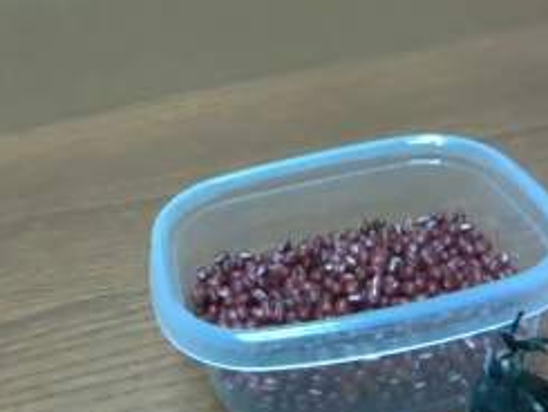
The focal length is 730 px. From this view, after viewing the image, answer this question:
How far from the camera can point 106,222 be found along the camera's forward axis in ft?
1.534

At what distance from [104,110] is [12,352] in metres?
0.291

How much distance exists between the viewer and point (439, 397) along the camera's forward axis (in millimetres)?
305

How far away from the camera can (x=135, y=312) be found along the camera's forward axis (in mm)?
392

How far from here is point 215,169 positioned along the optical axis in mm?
509

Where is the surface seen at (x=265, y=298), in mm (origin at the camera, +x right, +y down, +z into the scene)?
(-5, 40, 329)

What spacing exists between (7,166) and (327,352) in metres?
0.377

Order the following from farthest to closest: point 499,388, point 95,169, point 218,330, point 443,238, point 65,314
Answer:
point 95,169, point 65,314, point 443,238, point 218,330, point 499,388

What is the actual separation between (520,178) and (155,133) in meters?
0.317

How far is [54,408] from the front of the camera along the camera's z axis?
1.117ft

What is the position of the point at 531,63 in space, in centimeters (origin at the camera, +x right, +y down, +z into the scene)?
(18.5, -10.6, 57.5)

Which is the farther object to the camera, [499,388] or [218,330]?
[218,330]

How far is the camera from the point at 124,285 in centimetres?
41.2

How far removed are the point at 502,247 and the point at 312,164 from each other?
87 mm

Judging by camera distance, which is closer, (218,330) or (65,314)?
(218,330)

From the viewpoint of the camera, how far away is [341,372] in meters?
0.281

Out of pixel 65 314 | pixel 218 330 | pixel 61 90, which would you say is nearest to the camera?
pixel 218 330

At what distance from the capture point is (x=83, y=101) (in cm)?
60.8

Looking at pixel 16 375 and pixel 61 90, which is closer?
pixel 16 375

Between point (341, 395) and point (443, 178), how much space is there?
0.119m

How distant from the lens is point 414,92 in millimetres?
564

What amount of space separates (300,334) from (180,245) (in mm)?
88

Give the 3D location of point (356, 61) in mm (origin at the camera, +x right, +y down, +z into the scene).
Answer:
(67, -121, 626)
